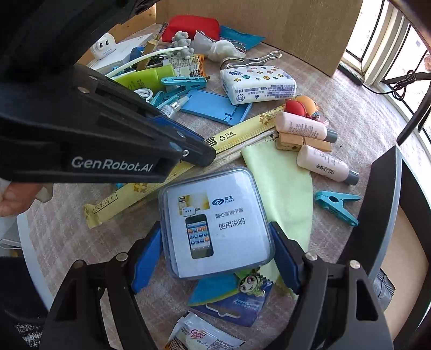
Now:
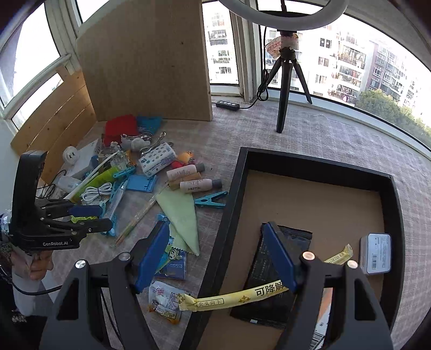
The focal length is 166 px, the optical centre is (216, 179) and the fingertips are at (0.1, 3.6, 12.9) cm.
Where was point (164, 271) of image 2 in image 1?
[220, 307]
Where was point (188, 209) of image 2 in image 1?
[302, 202]
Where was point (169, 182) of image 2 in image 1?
[277, 132]
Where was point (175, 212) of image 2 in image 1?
[277, 197]
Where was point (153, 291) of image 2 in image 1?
[182, 331]
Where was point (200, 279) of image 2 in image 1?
[277, 330]
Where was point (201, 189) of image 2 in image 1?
[331, 176]
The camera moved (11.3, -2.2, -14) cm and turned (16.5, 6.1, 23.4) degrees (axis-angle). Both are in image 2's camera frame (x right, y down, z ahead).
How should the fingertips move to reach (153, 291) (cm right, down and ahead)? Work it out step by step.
In image 1: (182, 331)
Lens distortion: too large to triangulate
Depth by eye ≈ 18.8 cm
Right of the camera ≈ -9.2 cm
Down from the camera ≈ 16.4 cm
Offset = (right, down, depth) - fingertips = (-9.2, 16.4, 18.8) - (0.1, 3.6, 12.9) = (-9.3, 12.8, 5.9) cm
Between the fingers? no
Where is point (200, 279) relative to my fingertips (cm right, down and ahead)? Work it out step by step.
In image 1: (277, 330)
Lens distortion: too large to triangulate
Depth by eye ≈ 20.3 cm
Right of the camera ≈ -2.2 cm
Down from the camera ≈ 14.1 cm
Offset = (right, down, depth) - fingertips = (-2.2, 14.1, 20.3) - (0.1, 3.6, 12.9) = (-2.3, 10.5, 7.4) cm
Between the fingers? no
